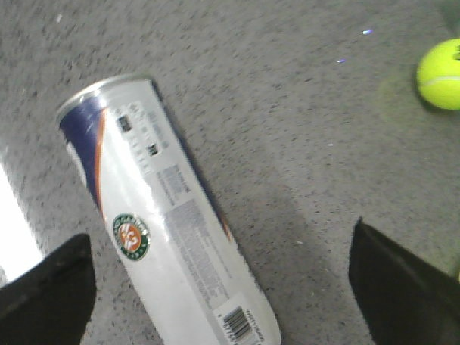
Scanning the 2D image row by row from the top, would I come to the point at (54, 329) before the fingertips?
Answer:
No
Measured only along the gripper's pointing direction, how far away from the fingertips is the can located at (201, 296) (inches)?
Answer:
3.2 in
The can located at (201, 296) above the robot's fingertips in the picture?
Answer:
No
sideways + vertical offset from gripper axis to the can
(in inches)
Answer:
Left: 0.5 in and down: 3.4 in
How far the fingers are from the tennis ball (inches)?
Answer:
13.0 in
